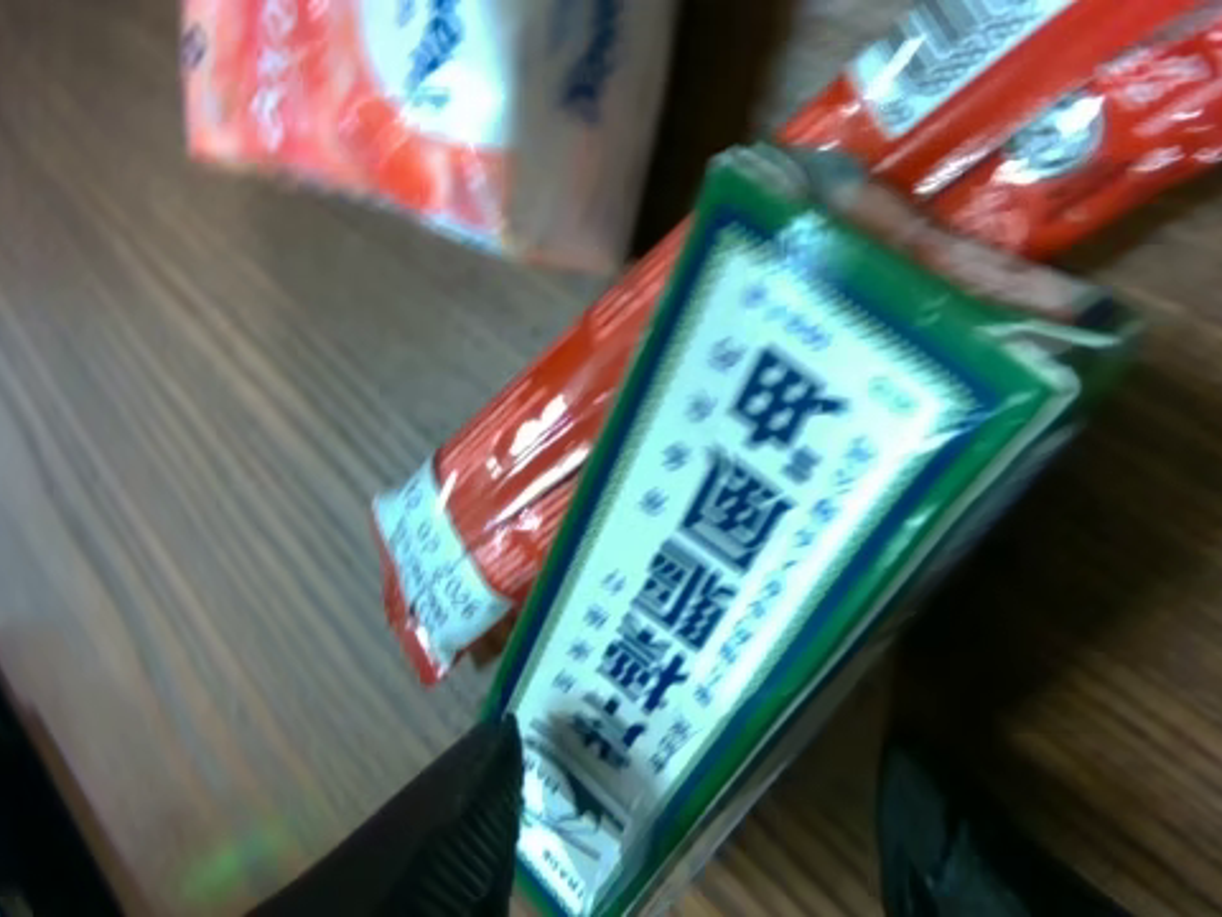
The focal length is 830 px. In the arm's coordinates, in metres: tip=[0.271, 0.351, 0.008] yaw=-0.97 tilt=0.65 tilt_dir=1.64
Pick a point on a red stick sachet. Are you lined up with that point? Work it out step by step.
Red stick sachet: pixel (538, 485)
Where the gripper would land if lowered straight down: (695, 759)
Offset right in the image ≈ -0.031 m
Offset up in the image ≈ 0.027 m
Image right, in the arm's axes = (cos(yaw), sin(yaw)) = (cos(-0.97), sin(-0.97)) = (0.565, -0.825)
Image up, in the arm's axes = (-sin(yaw), cos(yaw)) = (0.825, 0.565)
Move = offset right × image right + offset up × image up = -0.031 × (0.565, -0.825) + 0.027 × (0.825, 0.565) = (0.005, 0.041) m
New position = tip + move = (0.271, 0.351) + (0.005, 0.041) = (0.276, 0.392) m
Length of the move = √(0.005² + 0.041²) = 0.041 m
Lined up (within 0.02 m)? 0.041 ≥ 0.02, so no
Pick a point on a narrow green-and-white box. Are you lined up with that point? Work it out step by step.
Narrow green-and-white box: pixel (780, 510)
Where the gripper would land if lowered straight down: (695, 759)
Offset right in the image ≈ 0.018 m
Offset up in the image ≈ 0.033 m
Image right, in the arm's axes = (cos(yaw), sin(yaw)) = (cos(-0.97), sin(-0.97)) = (0.565, -0.825)
Image up, in the arm's axes = (-sin(yaw), cos(yaw)) = (0.825, 0.565)
Move = offset right × image right + offset up × image up = 0.018 × (0.565, -0.825) + 0.033 × (0.825, 0.565) = (0.037, 0.004) m
New position = tip + move = (0.271, 0.351) + (0.037, 0.004) = (0.308, 0.355) m
Length of the move = √(0.037² + 0.004²) = 0.037 m
Lined up (within 0.02 m)? 0.037 ≥ 0.02, so no
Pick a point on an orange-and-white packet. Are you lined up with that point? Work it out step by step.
Orange-and-white packet: pixel (400, 103)
Where the gripper would land if lowered straight down: (695, 759)
Offset right in the image ≈ -0.032 m
Offset up in the image ≈ 0.074 m
Image right, in the arm's axes = (cos(yaw), sin(yaw)) = (cos(-0.97), sin(-0.97)) = (0.565, -0.825)
Image up, in the arm's axes = (-sin(yaw), cos(yaw)) = (0.825, 0.565)
Move = offset right × image right + offset up × image up = -0.032 × (0.565, -0.825) + 0.074 × (0.825, 0.565) = (0.043, 0.068) m
New position = tip + move = (0.271, 0.351) + (0.043, 0.068) = (0.314, 0.419) m
Length of the move = √(0.043² + 0.068²) = 0.080 m
Lined up (within 0.02 m)? 0.080 ≥ 0.02, so no
